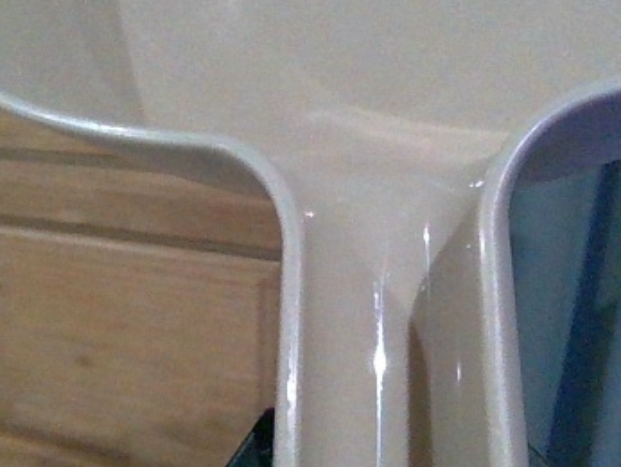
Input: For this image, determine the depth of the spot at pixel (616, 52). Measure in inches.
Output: 6.6 in
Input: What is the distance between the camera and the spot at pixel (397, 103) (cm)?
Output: 18.0 cm
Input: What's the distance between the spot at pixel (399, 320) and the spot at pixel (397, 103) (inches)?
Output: 3.5 in
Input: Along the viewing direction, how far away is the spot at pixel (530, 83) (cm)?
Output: 17.2 cm
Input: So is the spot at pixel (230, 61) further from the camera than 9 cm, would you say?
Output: Yes
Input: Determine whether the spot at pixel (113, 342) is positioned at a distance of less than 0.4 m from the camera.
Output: No
